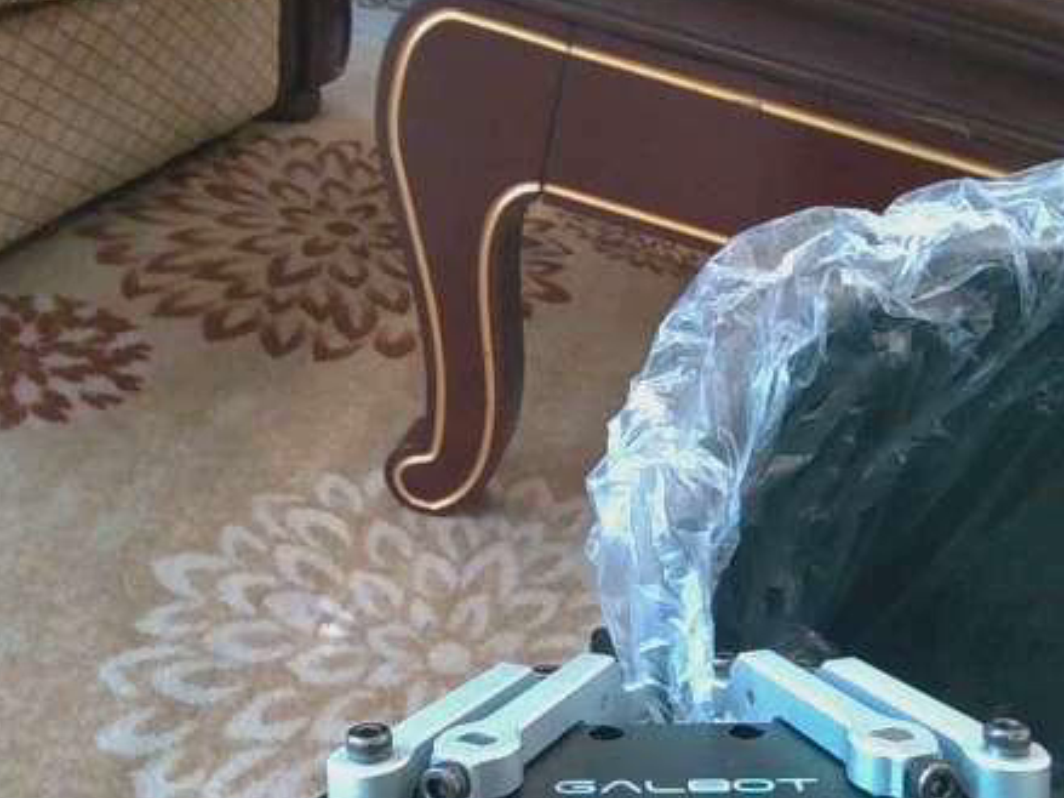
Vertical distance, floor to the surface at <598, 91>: 389 millimetres
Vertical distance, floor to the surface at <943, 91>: 447 millimetres
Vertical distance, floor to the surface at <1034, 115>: 449 millimetres
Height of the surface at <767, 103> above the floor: 412 millimetres
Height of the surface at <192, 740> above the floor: 0 millimetres
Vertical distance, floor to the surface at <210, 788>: 0 millimetres
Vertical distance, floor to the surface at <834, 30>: 463 millimetres
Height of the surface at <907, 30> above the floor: 475 millimetres
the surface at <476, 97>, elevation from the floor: 362 millimetres
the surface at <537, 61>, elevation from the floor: 396 millimetres
